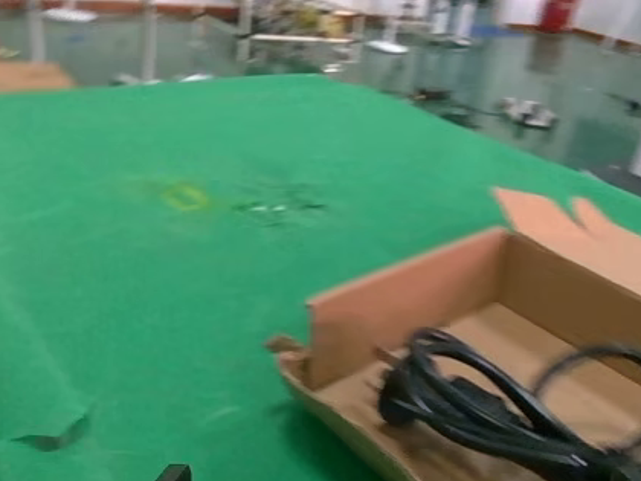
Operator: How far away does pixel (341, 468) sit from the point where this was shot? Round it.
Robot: Around 27 centimetres.
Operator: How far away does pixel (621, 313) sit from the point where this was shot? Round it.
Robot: Around 35 centimetres.
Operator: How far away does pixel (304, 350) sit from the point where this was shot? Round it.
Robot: Around 30 centimetres.
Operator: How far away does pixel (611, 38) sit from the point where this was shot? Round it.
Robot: Around 638 centimetres.
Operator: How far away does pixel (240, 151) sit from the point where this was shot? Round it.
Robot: Around 61 centimetres.
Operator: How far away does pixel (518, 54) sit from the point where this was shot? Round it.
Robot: Around 604 centimetres.
